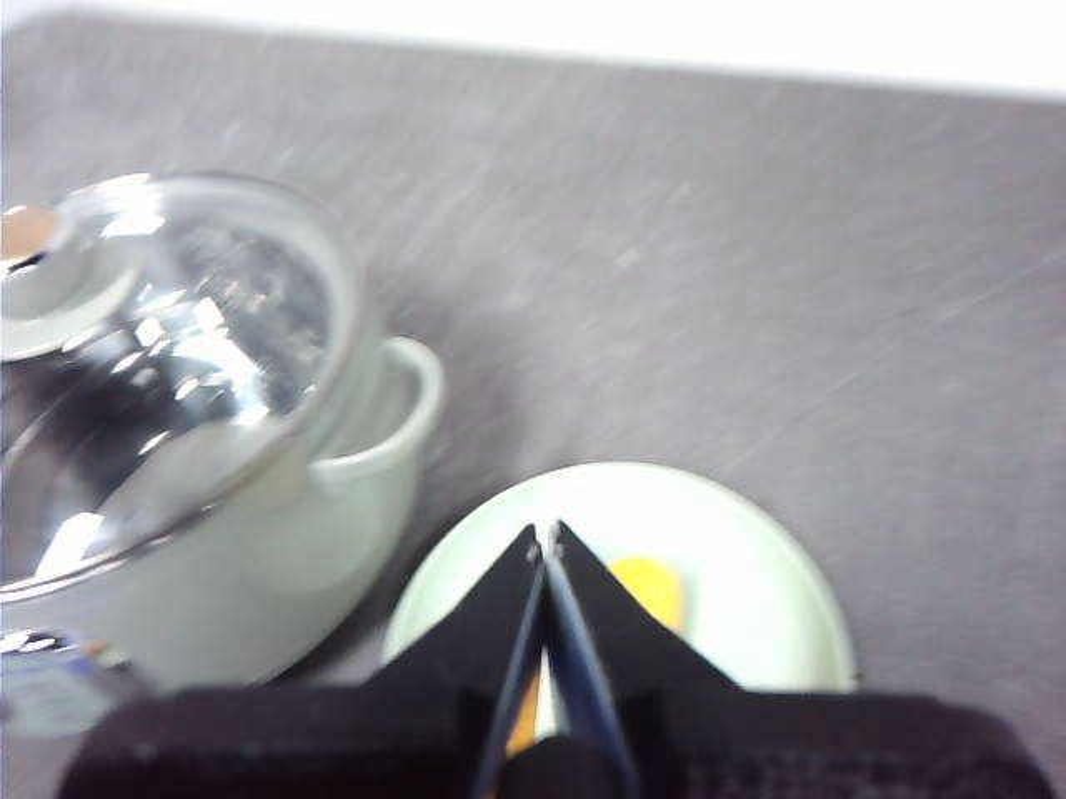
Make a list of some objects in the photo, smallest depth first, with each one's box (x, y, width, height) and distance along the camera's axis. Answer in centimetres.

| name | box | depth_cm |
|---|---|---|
| yellow object | [610, 556, 75, 77] | 33.4 |
| white plate | [385, 463, 471, 228] | 35.4 |
| white pot with lid | [0, 175, 443, 561] | 43.6 |

